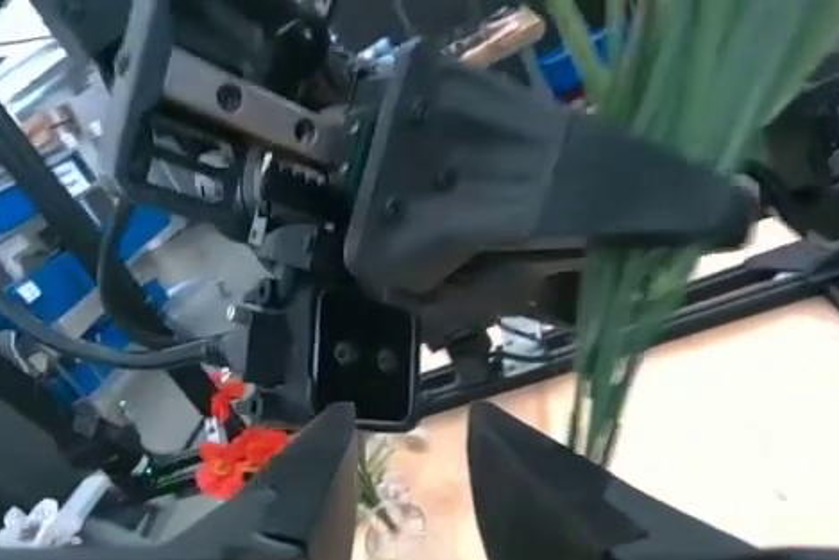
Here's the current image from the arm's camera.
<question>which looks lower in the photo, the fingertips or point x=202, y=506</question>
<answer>point x=202, y=506</answer>
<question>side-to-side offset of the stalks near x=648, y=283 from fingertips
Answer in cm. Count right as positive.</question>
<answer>4.9</answer>
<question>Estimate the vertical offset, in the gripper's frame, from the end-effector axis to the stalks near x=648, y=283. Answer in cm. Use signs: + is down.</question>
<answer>-2.2</answer>
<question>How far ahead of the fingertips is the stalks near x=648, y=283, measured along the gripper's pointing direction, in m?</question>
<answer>0.020</answer>
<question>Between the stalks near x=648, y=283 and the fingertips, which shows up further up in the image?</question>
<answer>the stalks near x=648, y=283</answer>
